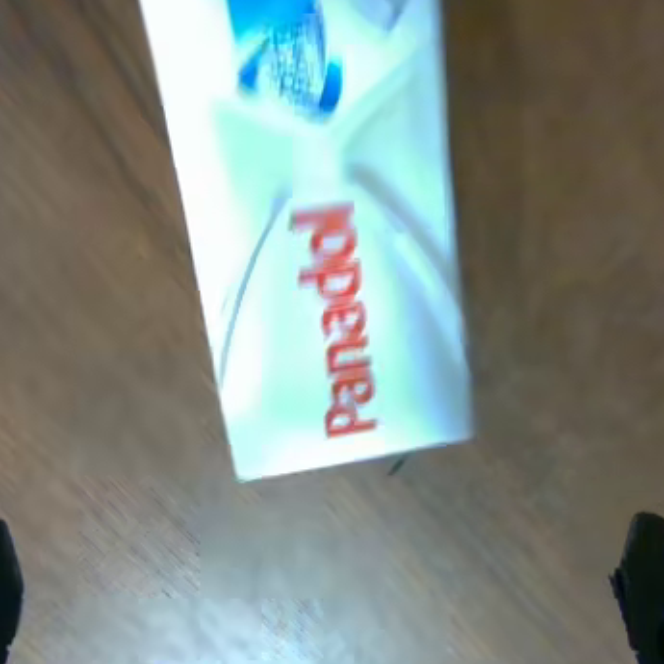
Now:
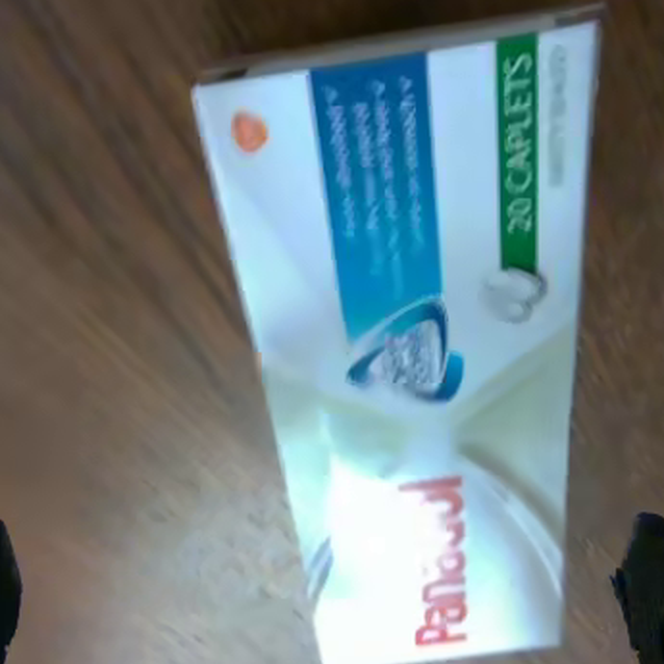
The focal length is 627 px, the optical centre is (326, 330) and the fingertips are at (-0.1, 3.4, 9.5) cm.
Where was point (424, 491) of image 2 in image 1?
[318, 222]
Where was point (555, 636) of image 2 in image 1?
[465, 423]
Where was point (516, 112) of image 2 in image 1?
out of view
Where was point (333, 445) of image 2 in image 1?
[228, 163]
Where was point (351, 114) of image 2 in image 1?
out of view
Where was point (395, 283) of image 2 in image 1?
out of view
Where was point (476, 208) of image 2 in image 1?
out of view
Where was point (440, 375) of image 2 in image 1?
[322, 84]
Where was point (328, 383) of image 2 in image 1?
[219, 90]
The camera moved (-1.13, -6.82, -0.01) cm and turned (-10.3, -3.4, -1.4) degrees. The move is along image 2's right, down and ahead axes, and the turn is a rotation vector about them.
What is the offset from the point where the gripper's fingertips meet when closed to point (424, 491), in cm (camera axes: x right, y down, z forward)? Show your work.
Same point in image 1: (318, 222)
Lens distortion: small
Corrected for the turn = (318, 222) rotated by (10.3, 3.4, 1.4) degrees = (360, 101)
Parallax in y = 101 - 491 = -390 px
Pixels from centre = 101 - 330 = -229 px
Depth = (focal length * move down - pixels from centre * move ahead) / parallax = (627 * (-6.82) - (-229) * (-0.01)) / (-390) = (-4276.14 - 2.29) / (-390) = -4278.43 / (-390) = 11.0 cm
Right of the camera = (x - centre x) * depth / focal length = (424 - 326) * 11.0 / 627 = 1.7 cm
Down from the camera = (y - centre y) * depth / focal length = (491 - 330) * 11.0 / 627 = 2.8 cm
From the fingertips = (right, down, depth) - fingertips = (1.7, 2.8, 11.0) - (-0.1, 3.4, 9.5) = (1.8, -0.6, 1.5) cm
Between the fingers? no
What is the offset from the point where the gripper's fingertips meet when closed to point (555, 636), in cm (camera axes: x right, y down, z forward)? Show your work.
Same point in image 1: (465, 423)
Lens distortion: small
Corrected for the turn = (465, 423) rotated by (10.3, 3.4, 1.4) degrees = (502, 314)
Parallax in y = 314 - 636 = -322 px
Pixels from centre = 314 - 330 = -16 px
Depth = (focal length * move down - pixels from centre * move ahead) / parallax = (627 * (-6.82) - (-16) * (-0.01)) / (-322) = (-4276.14 - 0.16) / (-322) = -4276.3 / (-322) = 13.3 cm
Right of the camera = (x - centre x) * depth / focal length = (555 - 326) * 13.3 / 627 = 4.9 cm
Down from the camera = (y - centre y) * depth / focal length = (636 - 330) * 13.3 / 627 = 6.5 cm
From the fingertips = (right, down, depth) - fingertips = (4.9, 6.5, 13.3) - (-0.1, 3.4, 9.5) = (5.0, 3.1, 3.8) cm
Between the fingers? no
